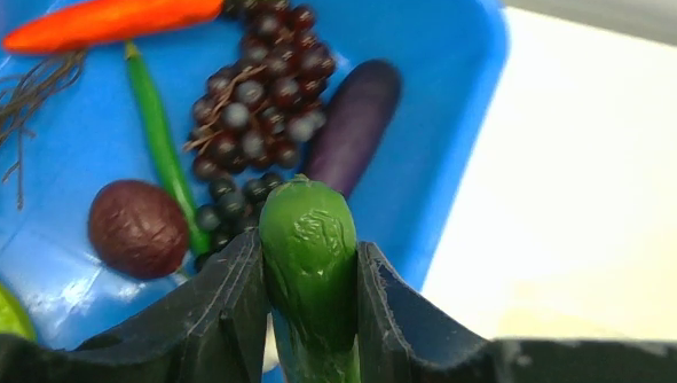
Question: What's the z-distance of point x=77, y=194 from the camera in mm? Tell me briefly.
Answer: About 316 mm from the camera.

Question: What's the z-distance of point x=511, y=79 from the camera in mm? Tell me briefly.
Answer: About 515 mm from the camera.

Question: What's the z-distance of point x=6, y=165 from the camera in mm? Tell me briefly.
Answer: About 302 mm from the camera.

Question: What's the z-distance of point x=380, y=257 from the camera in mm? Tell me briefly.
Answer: About 123 mm from the camera.

